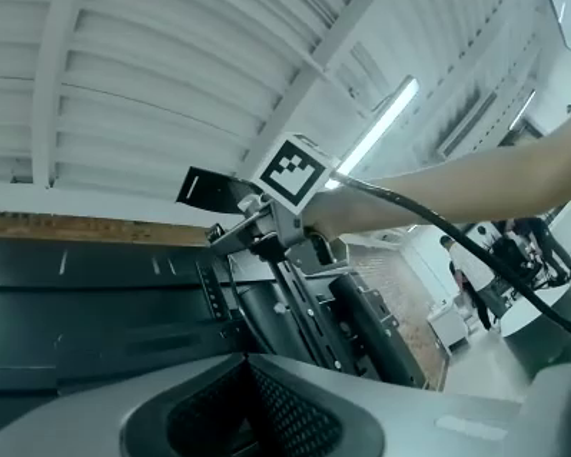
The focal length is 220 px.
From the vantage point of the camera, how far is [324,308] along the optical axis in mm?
370

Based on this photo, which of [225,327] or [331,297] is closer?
[225,327]

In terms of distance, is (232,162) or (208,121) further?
(232,162)

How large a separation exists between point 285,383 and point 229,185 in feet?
1.504

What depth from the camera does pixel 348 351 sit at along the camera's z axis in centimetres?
32.8

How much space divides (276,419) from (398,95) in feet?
6.169

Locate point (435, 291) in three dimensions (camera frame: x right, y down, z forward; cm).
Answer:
(301.6, 114.7, 390.1)

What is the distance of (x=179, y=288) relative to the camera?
0.324 metres

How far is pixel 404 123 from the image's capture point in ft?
7.500

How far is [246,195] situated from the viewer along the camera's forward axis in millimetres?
463

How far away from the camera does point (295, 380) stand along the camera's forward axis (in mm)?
76

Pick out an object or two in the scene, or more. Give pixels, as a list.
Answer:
- cable (454, 237)

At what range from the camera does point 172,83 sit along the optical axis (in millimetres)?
1072

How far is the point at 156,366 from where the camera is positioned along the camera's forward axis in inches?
5.82

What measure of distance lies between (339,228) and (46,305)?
0.400m

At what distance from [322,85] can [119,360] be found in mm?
1742

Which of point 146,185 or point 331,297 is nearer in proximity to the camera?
point 331,297

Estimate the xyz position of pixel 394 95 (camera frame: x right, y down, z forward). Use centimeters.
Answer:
(80.6, -95.9, 143.5)
